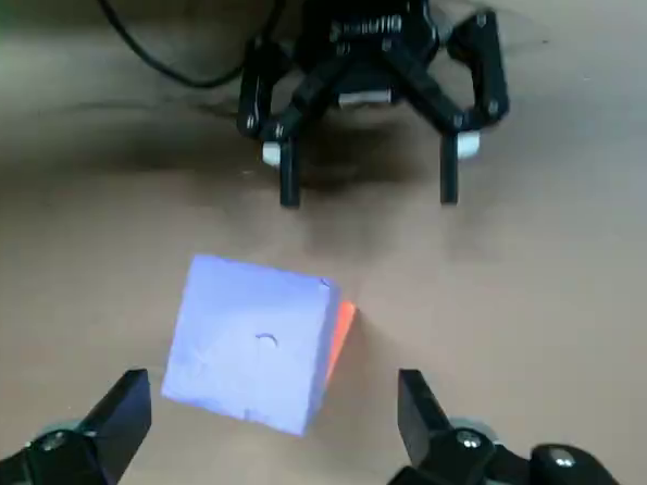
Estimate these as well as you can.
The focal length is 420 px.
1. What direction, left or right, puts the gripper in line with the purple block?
left
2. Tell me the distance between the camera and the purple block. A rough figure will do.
7 inches
